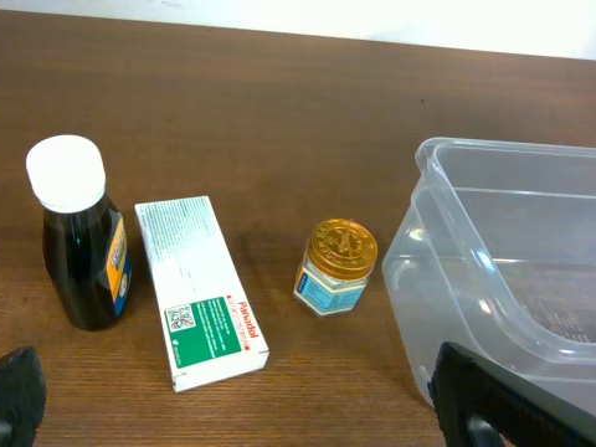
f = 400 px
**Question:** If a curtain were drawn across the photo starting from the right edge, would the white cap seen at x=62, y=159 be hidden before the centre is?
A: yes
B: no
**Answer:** B

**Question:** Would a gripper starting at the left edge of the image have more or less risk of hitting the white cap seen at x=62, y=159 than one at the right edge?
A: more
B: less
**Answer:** A

